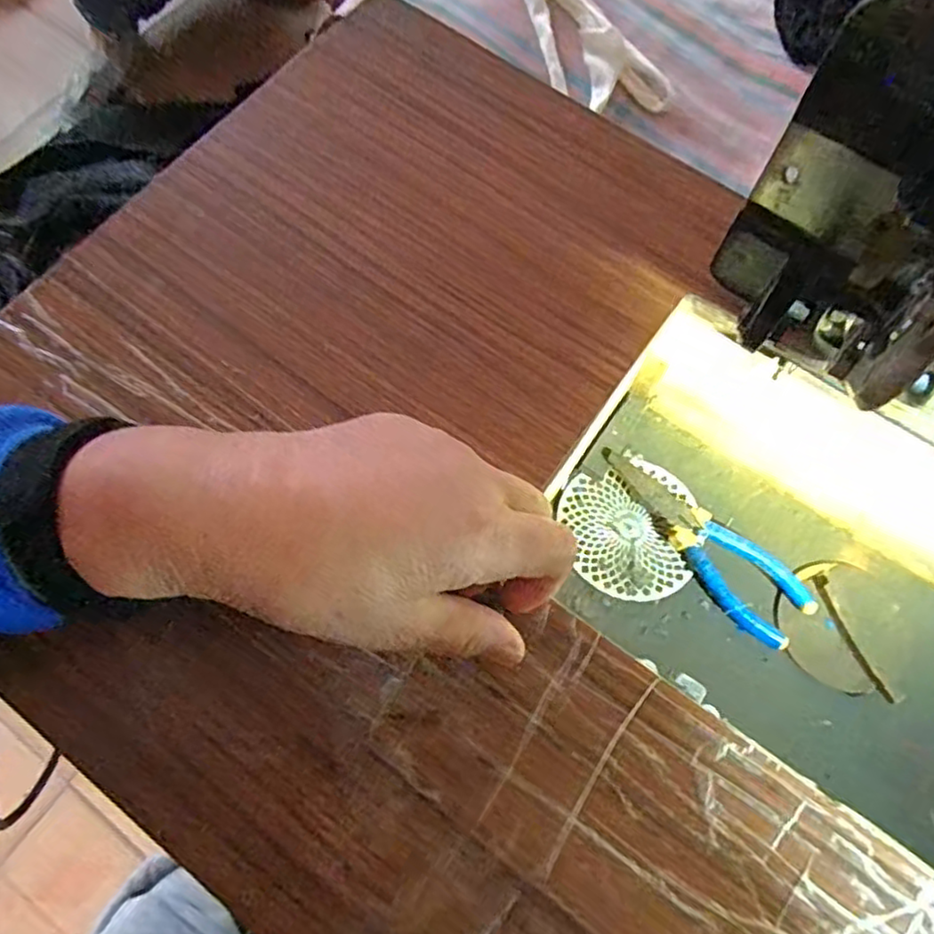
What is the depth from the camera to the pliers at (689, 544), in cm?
50.7
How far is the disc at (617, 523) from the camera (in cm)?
52.1
